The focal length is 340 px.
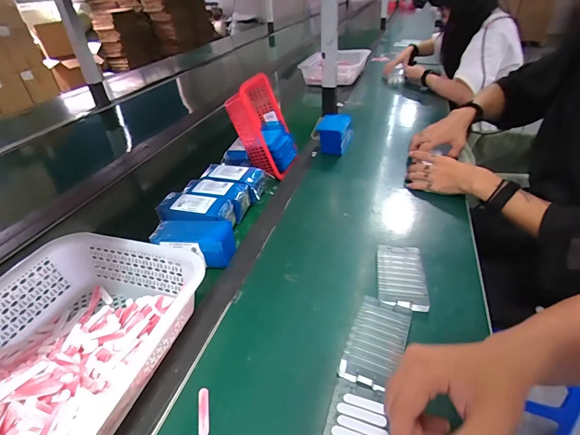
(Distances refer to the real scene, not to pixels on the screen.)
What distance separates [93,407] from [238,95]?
59.5cm

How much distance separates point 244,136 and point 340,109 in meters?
0.612

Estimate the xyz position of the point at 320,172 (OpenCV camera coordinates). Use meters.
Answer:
(0.073, -0.108, 0.817)

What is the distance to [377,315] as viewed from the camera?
0.455m

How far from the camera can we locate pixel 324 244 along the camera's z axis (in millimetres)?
594

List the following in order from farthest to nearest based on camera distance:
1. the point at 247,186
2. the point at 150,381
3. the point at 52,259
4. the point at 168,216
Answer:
the point at 247,186
the point at 168,216
the point at 52,259
the point at 150,381

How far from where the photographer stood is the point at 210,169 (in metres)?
0.732

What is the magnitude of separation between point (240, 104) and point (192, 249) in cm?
34.9

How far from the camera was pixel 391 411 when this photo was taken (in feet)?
0.883

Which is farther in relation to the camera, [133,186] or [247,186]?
[133,186]

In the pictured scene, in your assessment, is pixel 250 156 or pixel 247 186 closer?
pixel 247 186

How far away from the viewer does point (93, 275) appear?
53.8 centimetres

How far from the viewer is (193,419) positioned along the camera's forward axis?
0.364m

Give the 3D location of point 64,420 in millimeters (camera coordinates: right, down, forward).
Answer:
(-218, 196, 327)

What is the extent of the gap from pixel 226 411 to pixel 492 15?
1.519 meters

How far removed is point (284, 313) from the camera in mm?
475

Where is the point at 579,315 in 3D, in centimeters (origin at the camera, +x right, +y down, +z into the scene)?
(30.4, 10.2, 35.4)

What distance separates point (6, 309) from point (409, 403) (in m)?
0.506

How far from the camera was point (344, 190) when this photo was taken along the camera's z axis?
75.0cm

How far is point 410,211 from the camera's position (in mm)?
670

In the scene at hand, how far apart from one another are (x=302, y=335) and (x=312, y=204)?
32.1 centimetres

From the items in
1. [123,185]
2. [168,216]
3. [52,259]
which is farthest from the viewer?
[123,185]

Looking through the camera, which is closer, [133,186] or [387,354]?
[387,354]
